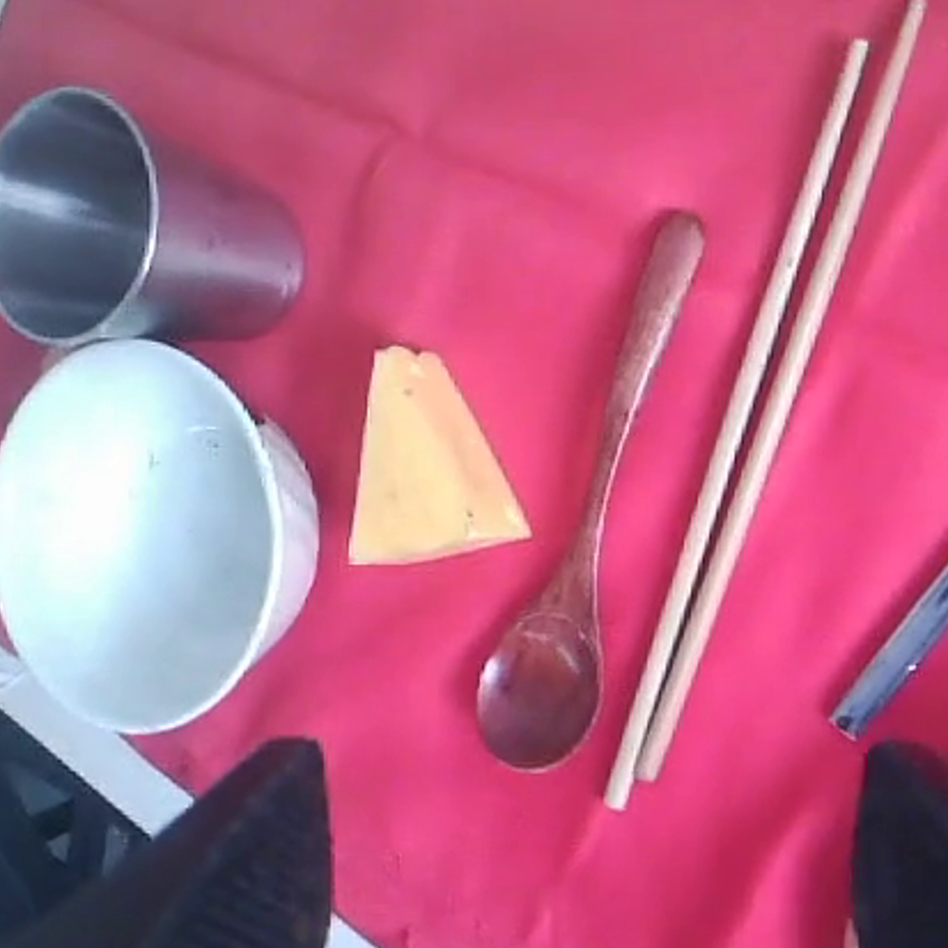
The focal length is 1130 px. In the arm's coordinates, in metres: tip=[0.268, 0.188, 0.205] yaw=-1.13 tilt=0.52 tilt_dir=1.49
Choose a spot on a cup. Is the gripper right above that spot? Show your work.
Cup: at (111, 230)
Where the gripper would land: (932, 557)
Gap right in the picture ≈ -0.280 m
Gap up in the picture ≈ 0.097 m
Picture right, in the arm's axes = (cos(yaw), sin(yaw)) = (cos(-1.13), sin(-1.13)) = (0.427, -0.904)
Picture up, in the arm's axes = (-sin(yaw), cos(yaw)) = (0.904, 0.427)
Move = gap right × picture right + gap up × picture up = -0.280 × (0.427, -0.904) + 0.097 × (0.904, 0.427) = (-0.032, 0.295) m
Goal = tip + move = (0.268, 0.188) + (-0.032, 0.295) = (0.236, 0.483) m
Length of the move = √((-0.032)² + 0.295²) = 0.297 m
Lined up (within 0.02 m)? 0.297 ≥ 0.02, so no
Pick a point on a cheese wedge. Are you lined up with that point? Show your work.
Cheese wedge: at (437, 499)
Where the gripper would land: (932, 557)
Gap right in the picture ≈ -0.143 m
Gap up in the picture ≈ 0.011 m
Picture right, in the arm's axes = (cos(yaw), sin(yaw)) = (cos(-1.13), sin(-1.13)) = (0.427, -0.904)
Picture up, in the arm's axes = (-sin(yaw), cos(yaw)) = (0.904, 0.427)
Move = gap right × picture right + gap up × picture up = -0.143 × (0.427, -0.904) + 0.011 × (0.904, 0.427) = (-0.051, 0.134) m
Goal = tip + move = (0.268, 0.188) + (-0.051, 0.134) = (0.217, 0.322) m
Length of the move = √((-0.051)² + 0.134²) = 0.143 m
Lined up (within 0.02 m)? 0.143 ≥ 0.02, so no
